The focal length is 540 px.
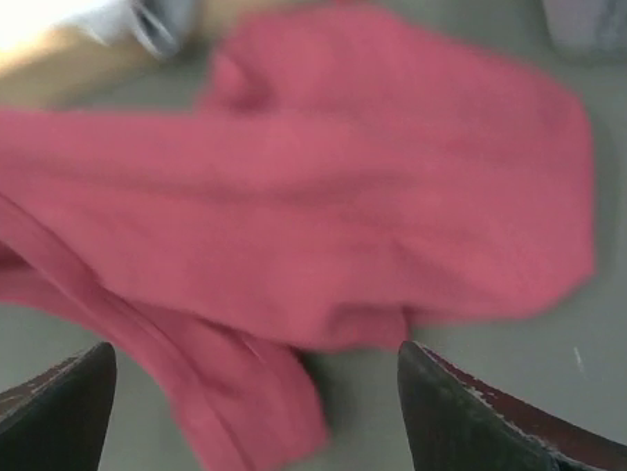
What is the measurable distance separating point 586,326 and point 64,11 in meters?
0.356

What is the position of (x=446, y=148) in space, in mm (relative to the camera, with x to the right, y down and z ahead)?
(67, -44, 288)

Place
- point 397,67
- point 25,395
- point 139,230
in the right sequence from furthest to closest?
point 397,67 → point 139,230 → point 25,395

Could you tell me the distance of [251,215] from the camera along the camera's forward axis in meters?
0.293

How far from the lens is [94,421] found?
12.2 centimetres

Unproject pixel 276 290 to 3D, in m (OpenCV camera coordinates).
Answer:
(-0.020, 0.029, 0.288)

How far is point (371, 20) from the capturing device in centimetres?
35.2

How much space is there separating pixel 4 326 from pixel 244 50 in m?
0.251

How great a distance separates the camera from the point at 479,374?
27.8 cm

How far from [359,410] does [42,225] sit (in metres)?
0.200

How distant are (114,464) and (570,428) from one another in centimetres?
28.7

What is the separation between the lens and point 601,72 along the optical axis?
32.3 cm

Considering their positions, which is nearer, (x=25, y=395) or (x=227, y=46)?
(x=25, y=395)

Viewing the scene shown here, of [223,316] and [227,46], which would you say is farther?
[227,46]

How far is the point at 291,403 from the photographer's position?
26.7 cm

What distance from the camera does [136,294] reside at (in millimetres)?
296

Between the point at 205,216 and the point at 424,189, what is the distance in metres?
0.116

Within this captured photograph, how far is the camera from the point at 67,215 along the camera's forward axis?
0.944ft

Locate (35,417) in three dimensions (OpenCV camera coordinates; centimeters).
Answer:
(-4.9, 3.2, 8.9)

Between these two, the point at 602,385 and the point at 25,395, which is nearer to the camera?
the point at 25,395

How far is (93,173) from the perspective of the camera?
280 millimetres

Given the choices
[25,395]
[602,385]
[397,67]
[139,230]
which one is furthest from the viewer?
[397,67]
